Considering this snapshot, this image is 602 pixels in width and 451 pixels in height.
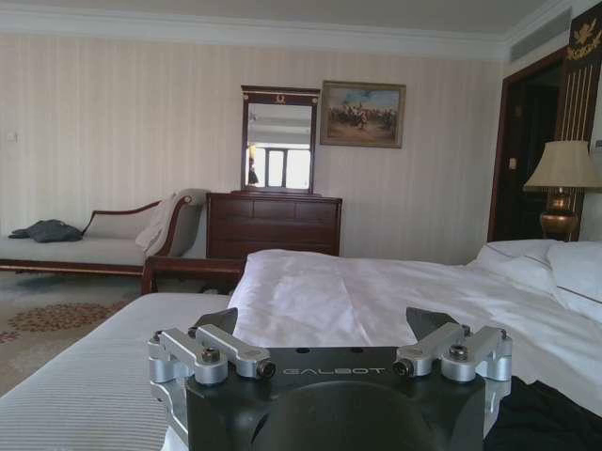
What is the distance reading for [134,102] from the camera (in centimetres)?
343.8

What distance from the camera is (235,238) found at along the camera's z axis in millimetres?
3119

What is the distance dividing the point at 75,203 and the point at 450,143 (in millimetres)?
3638

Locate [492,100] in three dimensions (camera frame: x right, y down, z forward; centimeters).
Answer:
(183.1, -126.5, 355.2)

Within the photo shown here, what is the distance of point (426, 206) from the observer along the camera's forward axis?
3637 mm

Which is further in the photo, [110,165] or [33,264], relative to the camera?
[110,165]

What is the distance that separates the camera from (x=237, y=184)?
3546 mm

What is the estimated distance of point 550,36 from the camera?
9.451 feet

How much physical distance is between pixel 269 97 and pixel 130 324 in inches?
105.22

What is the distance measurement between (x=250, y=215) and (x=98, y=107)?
1.820 meters

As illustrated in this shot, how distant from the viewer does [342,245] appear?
3645mm

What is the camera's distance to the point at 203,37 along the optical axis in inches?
133.92

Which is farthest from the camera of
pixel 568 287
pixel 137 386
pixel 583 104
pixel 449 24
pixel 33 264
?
pixel 449 24

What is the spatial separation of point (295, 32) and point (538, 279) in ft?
10.082

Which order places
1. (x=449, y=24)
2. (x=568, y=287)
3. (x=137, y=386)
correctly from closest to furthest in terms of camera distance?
(x=137, y=386), (x=568, y=287), (x=449, y=24)

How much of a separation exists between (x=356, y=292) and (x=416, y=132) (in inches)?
113.40

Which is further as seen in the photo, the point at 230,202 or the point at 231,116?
the point at 231,116

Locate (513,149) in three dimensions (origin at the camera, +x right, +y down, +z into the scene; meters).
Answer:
(1.964, -0.757, 3.435)

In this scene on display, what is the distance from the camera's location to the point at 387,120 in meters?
3.531

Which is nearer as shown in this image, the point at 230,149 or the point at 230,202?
the point at 230,202

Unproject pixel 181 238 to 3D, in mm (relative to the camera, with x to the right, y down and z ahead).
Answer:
(-996, 60, 3037)

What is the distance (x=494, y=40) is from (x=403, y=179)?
1558 mm

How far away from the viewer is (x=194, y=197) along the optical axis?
2874 mm
